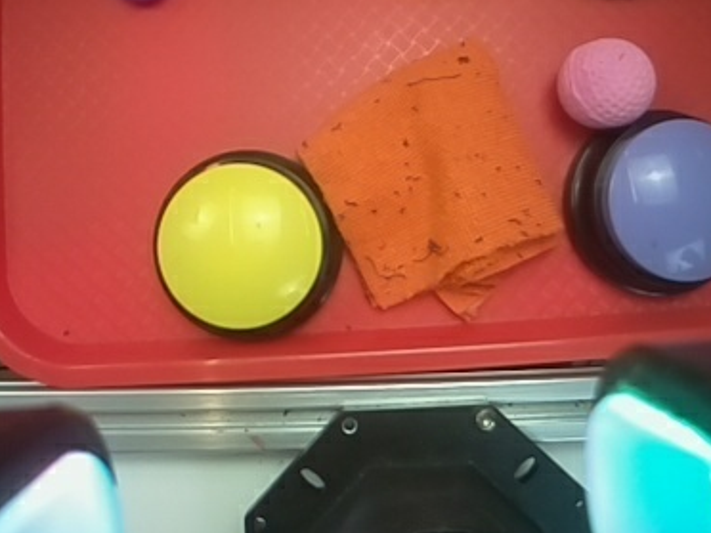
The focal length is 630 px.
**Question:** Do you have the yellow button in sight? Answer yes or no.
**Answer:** Yes.

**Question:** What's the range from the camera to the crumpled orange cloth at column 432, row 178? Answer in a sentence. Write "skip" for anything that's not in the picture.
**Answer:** It's 0.28 m away.

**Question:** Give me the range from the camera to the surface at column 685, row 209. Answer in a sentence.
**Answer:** It's 0.27 m away.

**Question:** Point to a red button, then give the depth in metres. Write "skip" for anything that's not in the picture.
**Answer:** skip

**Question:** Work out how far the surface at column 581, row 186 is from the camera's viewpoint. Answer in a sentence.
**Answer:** Its depth is about 0.29 m.

